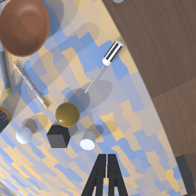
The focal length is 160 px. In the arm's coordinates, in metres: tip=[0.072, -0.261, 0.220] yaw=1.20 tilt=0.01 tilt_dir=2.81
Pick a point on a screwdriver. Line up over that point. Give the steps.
Screwdriver: pixel (109, 57)
Going straight down, the gripper lands at: (111, 71)
Gap right in the picture ≈ -0.003 m
Gap up in the picture ≈ 0.029 m
Picture right, in the arm's axes = (cos(yaw), sin(yaw)) = (cos(1.20), sin(1.20)) = (0.362, 0.932)
Picture up, in the arm's axes = (-sin(yaw), cos(yaw)) = (-0.932, 0.362)
Move = gap right × picture right + gap up × picture up = -0.003 × (0.362, 0.932) + 0.029 × (-0.932, 0.362) = (-0.028, 0.008) m
Goal = tip + move = (0.072, -0.261) + (-0.028, 0.008) = (0.044, -0.253) m
Distance to move = √((-0.028)² + 0.008²) = 0.029 m
Lined up already (within 0.02 m)? 0.029 ≥ 0.02, so no
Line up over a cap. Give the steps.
Cap: pixel (88, 140)
Going straight down, the gripper lands at: (111, 71)
Gap right in the picture ≈ -0.050 m
Gap up in the picture ≈ -0.144 m
Picture right, in the arm's axes = (cos(yaw), sin(yaw)) = (cos(1.20), sin(1.20)) = (0.362, 0.932)
Picture up, in the arm's axes = (-sin(yaw), cos(yaw)) = (-0.932, 0.362)
Move = gap right × picture right + gap up × picture up = -0.050 × (0.362, 0.932) + (-0.144) × (-0.932, 0.362) = (0.116, -0.099) m
Goal = tip + move = (0.072, -0.261) + (0.116, -0.099) = (0.188, -0.360) m
Distance to move = √(0.116² + (-0.099)²) = 0.153 m
Lined up already (within 0.02 m)? 0.153 ≥ 0.02, so no
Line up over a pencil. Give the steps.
Pencil: pixel (31, 85)
Going straight down, the gripper lands at: (111, 71)
Gap right in the picture ≈ -0.170 m
Gap up in the picture ≈ -0.025 m
Picture right, in the arm's axes = (cos(yaw), sin(yaw)) = (cos(1.20), sin(1.20)) = (0.362, 0.932)
Picture up, in the arm's axes = (-sin(yaw), cos(yaw)) = (-0.932, 0.362)
Move = gap right × picture right + gap up × picture up = -0.170 × (0.362, 0.932) + (-0.025) × (-0.932, 0.362) = (-0.038, -0.167) m
Goal = tip + move = (0.072, -0.261) + (-0.038, -0.167) = (0.034, -0.428) m
Distance to move = √((-0.038)² + (-0.167)²) = 0.171 m
Lined up already (within 0.02 m)? 0.171 ≥ 0.02, so no
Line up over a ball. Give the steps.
Ball: pixel (67, 114)
Going straight down, the gripper lands at: (111, 71)
Gap right in the picture ≈ -0.081 m
Gap up in the picture ≈ -0.069 m
Picture right, in the arm's axes = (cos(yaw), sin(yaw)) = (cos(1.20), sin(1.20)) = (0.362, 0.932)
Picture up, in the arm's axes = (-sin(yaw), cos(yaw)) = (-0.932, 0.362)
Move = gap right × picture right + gap up × picture up = -0.081 × (0.362, 0.932) + (-0.069) × (-0.932, 0.362) = (0.035, -0.100) m
Goal = tip + move = (0.072, -0.261) + (0.035, -0.100) = (0.107, -0.361) m
Distance to move = √(0.035² + (-0.100)²) = 0.106 m
Lined up already (within 0.02 m)? 0.106 ≥ 0.02, so no
